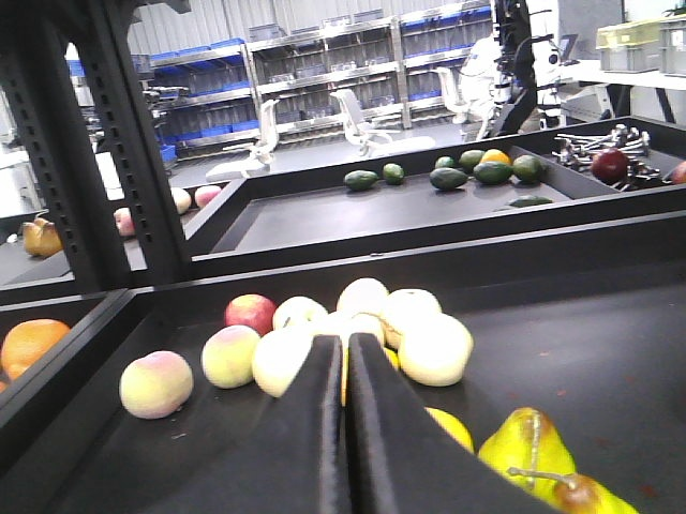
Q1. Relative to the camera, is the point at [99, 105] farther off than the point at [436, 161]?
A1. No.

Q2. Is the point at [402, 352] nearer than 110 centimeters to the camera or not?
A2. Yes.

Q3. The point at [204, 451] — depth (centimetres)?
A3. 57.3 centimeters.

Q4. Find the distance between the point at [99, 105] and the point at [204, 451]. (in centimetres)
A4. 53.1 centimeters.

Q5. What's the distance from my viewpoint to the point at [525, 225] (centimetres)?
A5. 90.9 centimeters.

